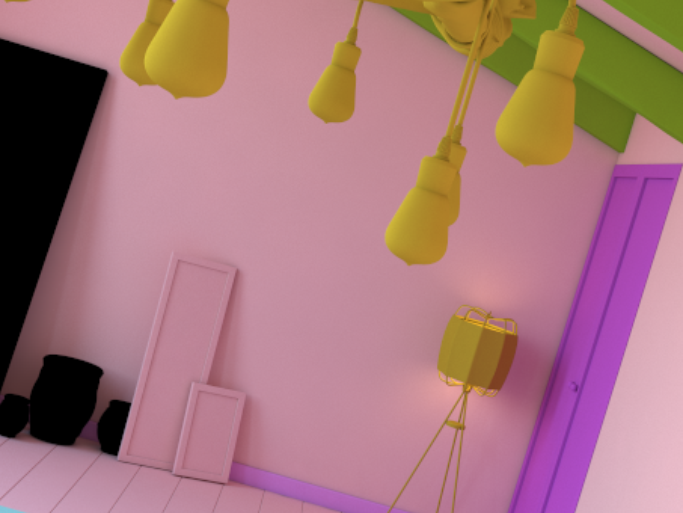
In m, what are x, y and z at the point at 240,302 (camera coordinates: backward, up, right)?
(-8.35, -0.28, -0.62)

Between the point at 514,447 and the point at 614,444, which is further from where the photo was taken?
the point at 514,447

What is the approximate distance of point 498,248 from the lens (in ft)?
27.3

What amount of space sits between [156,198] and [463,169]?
6.25 feet

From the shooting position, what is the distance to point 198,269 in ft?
27.0

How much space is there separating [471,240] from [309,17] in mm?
1701

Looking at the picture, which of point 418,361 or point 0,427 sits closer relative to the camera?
point 0,427

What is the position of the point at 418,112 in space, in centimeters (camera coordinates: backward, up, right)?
(-827, 89, 48)

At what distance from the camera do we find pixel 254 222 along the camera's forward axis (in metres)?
8.31

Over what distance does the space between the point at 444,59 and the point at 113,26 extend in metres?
2.03

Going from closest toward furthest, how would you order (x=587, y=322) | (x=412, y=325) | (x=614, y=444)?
(x=614, y=444)
(x=587, y=322)
(x=412, y=325)

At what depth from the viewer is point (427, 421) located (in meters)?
8.39

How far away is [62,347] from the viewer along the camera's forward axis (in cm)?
836

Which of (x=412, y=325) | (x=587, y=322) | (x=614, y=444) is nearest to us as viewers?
(x=614, y=444)

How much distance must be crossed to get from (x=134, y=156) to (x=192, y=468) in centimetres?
193

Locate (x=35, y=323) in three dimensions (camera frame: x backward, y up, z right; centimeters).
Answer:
(-835, -41, -187)

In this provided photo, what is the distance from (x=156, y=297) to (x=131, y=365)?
1.47ft

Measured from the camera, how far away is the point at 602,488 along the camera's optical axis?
6336mm

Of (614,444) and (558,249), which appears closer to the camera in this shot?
(614,444)

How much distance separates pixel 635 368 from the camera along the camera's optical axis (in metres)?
6.37

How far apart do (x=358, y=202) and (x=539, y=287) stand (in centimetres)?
125

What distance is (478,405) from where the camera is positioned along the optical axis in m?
8.38

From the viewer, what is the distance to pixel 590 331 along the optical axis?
24.9ft
